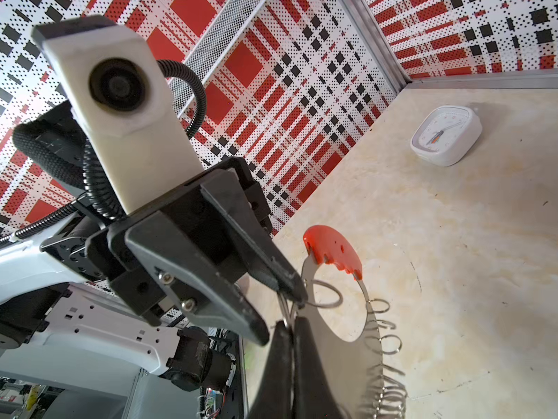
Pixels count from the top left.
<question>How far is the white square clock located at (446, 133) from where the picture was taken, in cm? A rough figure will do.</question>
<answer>Approximately 38 cm.</answer>
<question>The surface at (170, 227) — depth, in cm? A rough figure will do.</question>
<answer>Approximately 12 cm.</answer>
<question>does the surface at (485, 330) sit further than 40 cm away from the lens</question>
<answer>No</answer>
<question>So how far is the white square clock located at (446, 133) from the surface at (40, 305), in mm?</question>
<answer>About 664 mm.</answer>
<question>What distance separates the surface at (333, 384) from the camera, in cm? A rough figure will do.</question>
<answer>It's about 10 cm away.</answer>
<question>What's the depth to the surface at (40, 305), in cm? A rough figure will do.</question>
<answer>Maybe 35 cm.</answer>
